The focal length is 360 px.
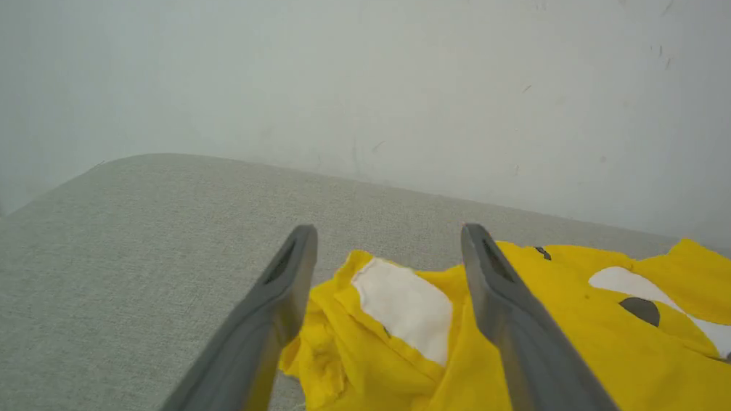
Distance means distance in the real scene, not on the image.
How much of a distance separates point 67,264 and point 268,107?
1.189 feet

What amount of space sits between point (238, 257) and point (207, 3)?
0.409 meters

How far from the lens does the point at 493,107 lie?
519mm

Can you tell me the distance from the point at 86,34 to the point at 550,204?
0.785 metres

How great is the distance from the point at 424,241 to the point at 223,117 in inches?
16.87

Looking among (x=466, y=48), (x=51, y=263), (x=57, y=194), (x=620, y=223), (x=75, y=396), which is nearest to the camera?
(x=75, y=396)

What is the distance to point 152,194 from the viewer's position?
1.235 ft

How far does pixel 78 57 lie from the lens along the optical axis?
58.4 centimetres

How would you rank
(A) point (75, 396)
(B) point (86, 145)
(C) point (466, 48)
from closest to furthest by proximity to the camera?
(A) point (75, 396)
(C) point (466, 48)
(B) point (86, 145)

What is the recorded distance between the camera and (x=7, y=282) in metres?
0.267

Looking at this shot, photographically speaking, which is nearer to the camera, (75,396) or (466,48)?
(75,396)

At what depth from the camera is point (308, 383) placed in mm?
198

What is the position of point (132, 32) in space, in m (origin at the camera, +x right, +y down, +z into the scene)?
(-0.350, -0.260, 0.548)

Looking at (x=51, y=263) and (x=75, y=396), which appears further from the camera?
(x=51, y=263)

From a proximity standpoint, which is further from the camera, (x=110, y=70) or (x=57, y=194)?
(x=110, y=70)

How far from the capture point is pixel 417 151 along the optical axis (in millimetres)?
577

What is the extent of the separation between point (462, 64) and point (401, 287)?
1.260 feet

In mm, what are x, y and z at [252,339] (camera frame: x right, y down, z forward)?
(-21, 25, 72)

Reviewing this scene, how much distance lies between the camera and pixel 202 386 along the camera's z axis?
6.2 centimetres

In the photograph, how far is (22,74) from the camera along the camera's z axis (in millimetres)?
617

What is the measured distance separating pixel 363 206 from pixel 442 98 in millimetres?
242

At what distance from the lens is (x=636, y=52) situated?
1.458 feet

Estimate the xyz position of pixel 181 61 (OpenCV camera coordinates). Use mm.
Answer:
(-281, -221, 562)
